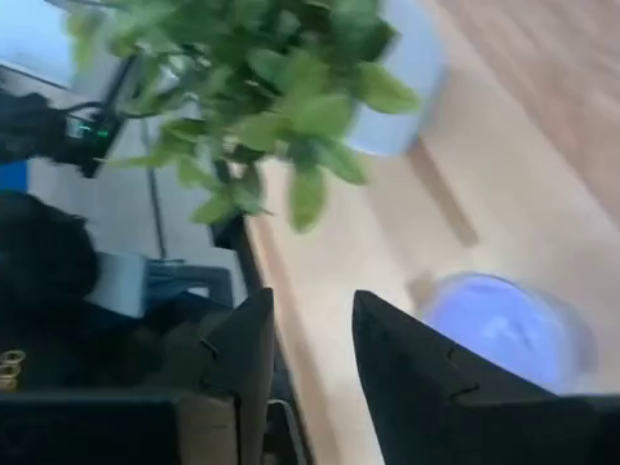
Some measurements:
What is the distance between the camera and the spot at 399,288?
roughly 21.3 centimetres
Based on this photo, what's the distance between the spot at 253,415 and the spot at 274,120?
roughly 8.1 centimetres
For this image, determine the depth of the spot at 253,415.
roughly 7.4 centimetres
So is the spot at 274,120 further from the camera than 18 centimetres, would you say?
no
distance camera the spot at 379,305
roughly 9.4 centimetres
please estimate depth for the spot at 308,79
roughly 11.9 centimetres
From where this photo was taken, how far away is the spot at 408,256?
roughly 21.2 centimetres
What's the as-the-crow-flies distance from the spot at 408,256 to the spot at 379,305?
roughly 12.2 centimetres
